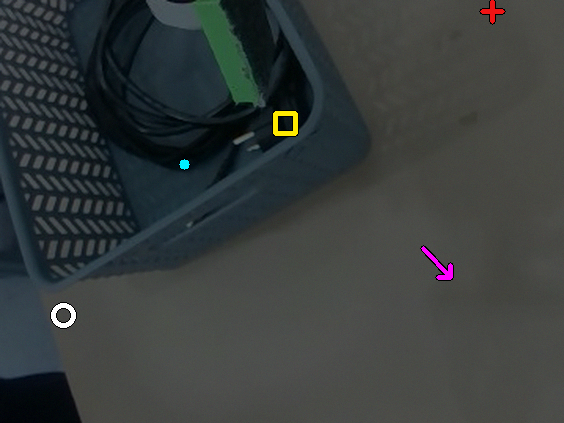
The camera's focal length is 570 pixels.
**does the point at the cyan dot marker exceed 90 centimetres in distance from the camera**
No.

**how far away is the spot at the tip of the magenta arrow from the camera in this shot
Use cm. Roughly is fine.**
38

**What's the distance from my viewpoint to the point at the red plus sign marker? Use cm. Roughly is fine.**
39

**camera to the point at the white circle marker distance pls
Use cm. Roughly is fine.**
37

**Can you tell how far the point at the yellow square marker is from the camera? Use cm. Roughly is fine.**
39

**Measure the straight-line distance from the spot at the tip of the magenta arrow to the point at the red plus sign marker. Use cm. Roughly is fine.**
20

